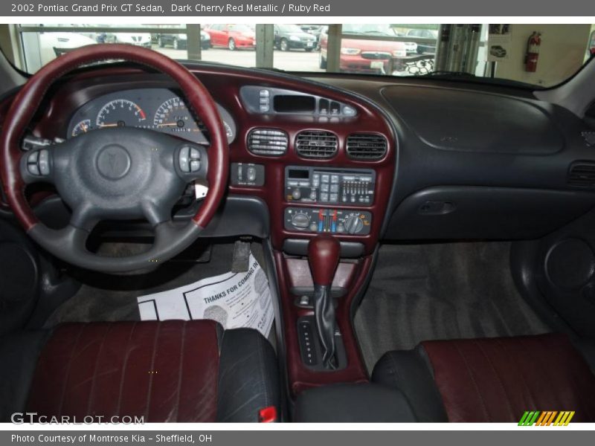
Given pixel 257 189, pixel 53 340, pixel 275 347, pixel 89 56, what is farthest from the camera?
pixel 275 347

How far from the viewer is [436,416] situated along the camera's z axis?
50.1 inches

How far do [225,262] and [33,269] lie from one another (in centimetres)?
89

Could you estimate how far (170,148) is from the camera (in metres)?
1.22

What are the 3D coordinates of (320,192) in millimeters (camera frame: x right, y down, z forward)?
(88, -120, 1716)

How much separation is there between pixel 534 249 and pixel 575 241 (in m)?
0.24

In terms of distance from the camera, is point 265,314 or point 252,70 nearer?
point 252,70

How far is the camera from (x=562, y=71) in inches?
91.0

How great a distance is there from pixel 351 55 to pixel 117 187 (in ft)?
8.91

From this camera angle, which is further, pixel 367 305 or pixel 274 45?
pixel 274 45

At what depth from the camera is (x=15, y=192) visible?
3.75 ft

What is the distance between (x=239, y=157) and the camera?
1691mm

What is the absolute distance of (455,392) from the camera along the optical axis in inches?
53.4

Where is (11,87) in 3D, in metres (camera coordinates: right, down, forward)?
(-1.11, -0.53, 1.72)

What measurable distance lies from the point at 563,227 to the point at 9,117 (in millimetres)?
2263

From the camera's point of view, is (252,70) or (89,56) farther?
(252,70)

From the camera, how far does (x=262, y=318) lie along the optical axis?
2229mm

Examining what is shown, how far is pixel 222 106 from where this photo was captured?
1641 millimetres

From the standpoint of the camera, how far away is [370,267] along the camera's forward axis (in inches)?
77.1

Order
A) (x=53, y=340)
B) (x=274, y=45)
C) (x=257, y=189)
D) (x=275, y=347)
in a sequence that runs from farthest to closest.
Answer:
(x=274, y=45), (x=275, y=347), (x=257, y=189), (x=53, y=340)

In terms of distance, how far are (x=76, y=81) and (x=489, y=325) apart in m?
2.18

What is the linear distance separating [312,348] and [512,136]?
3.75 ft

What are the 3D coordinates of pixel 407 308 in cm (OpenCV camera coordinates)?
(59, 46, 234)
